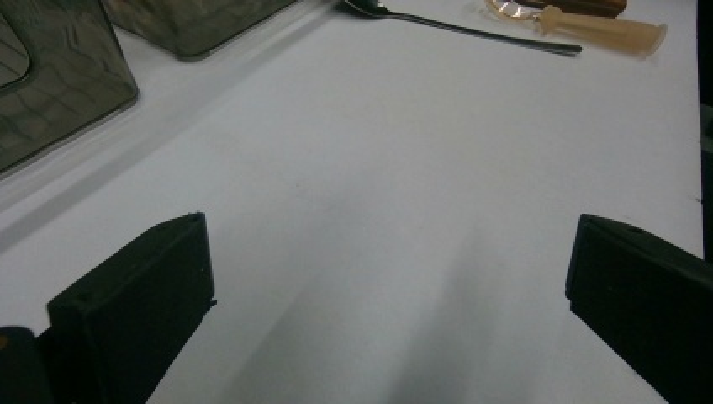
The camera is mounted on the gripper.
How far away does pixel (628, 354) sit from the point where this was shot? 6.8 centimeters
What's the distance to pixel (404, 327) from the camera position? 12.8 centimeters
Pixel (29, 295) vs pixel (633, 322): how much deeper into the scene is the first? 5.4 centimeters
How far away does pixel (194, 275) sit from the point where this was shot? 7.7 centimeters
Would you say pixel (221, 359) or pixel (179, 192) is farther from the camera? pixel (179, 192)
Find the distance between pixel (29, 295) and pixel (404, 327). 12.6 centimeters
